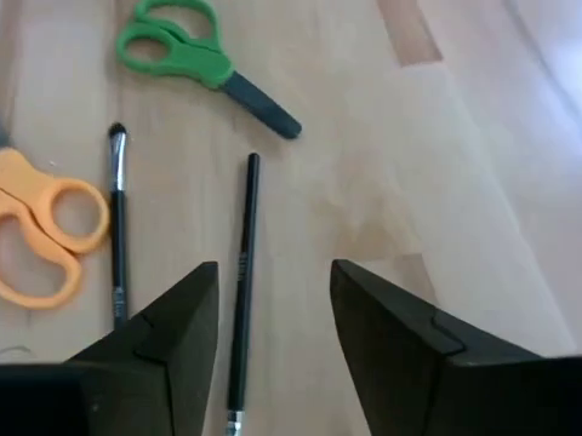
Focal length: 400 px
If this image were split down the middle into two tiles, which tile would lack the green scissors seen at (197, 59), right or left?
Right
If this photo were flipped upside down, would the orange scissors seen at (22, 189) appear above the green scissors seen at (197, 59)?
Yes
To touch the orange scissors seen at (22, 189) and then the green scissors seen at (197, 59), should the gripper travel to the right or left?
Right
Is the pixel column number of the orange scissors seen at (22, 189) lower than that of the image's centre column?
Yes
